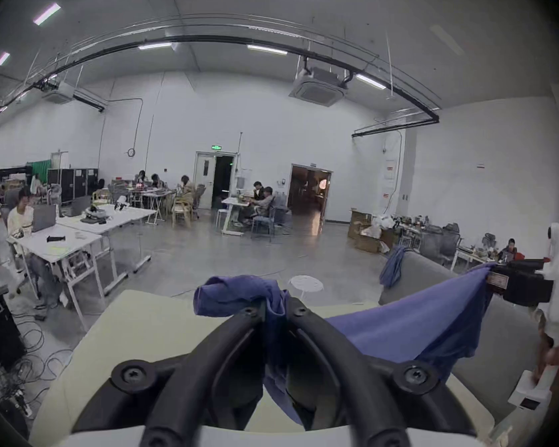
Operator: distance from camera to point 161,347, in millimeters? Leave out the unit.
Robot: 701
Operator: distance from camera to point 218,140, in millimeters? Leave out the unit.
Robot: 6095
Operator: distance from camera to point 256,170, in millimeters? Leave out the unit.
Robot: 6631
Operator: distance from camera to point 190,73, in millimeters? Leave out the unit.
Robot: 4558
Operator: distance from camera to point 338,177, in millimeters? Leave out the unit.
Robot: 7314
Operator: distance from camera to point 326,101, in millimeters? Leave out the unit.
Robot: 3531
